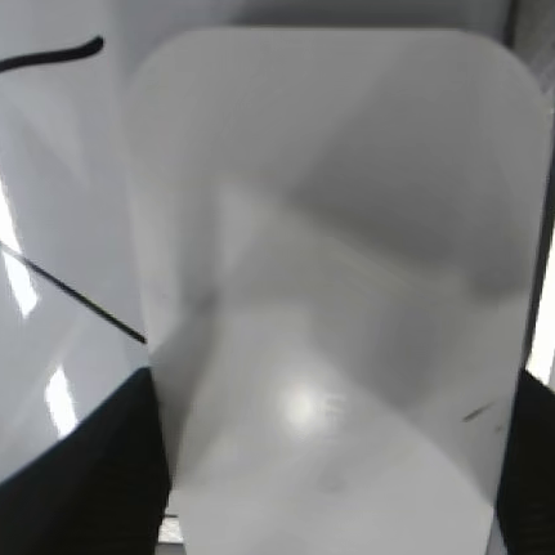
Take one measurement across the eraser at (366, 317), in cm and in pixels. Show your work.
Real size ~ 5.8 cm
Opposite edges: (150, 317), (526, 317)
Apparent size = 526 - 150 = 376 px
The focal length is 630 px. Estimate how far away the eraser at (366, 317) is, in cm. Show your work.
Distance = focal length * real size / apparent size = 630 * 5.8 / 376 = 9.7 cm
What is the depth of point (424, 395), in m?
0.101
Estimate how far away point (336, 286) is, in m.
0.094
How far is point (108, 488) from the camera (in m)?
0.086
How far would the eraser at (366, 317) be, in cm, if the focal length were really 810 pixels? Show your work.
Distance = focal length * real size / apparent size = 810 * 5.8 / 376 = 12.5 cm
